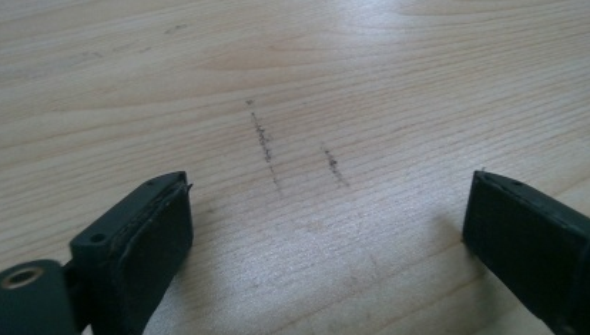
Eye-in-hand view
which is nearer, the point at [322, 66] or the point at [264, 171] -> It looks like the point at [264, 171] is nearer.
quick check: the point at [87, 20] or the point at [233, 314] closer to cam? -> The closer one is the point at [233, 314].
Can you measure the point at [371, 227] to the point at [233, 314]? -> My estimate is 0.050m.
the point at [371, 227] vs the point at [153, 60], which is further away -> Farther: the point at [153, 60]
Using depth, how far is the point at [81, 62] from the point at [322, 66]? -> About 0.107m apart.
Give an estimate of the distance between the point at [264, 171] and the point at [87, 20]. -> Estimated: 0.122m.
